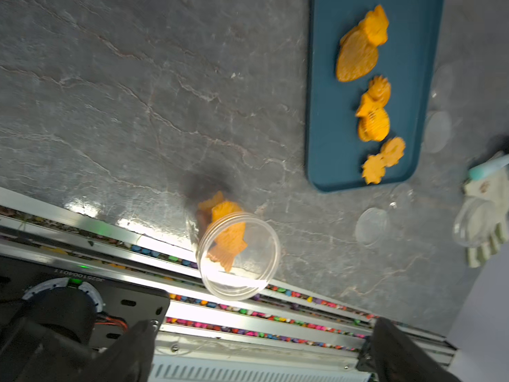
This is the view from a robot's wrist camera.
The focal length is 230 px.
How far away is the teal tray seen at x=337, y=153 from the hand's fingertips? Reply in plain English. Right now, the teal tray seen at x=337, y=153 is 28.1 centimetres from the gripper tips.
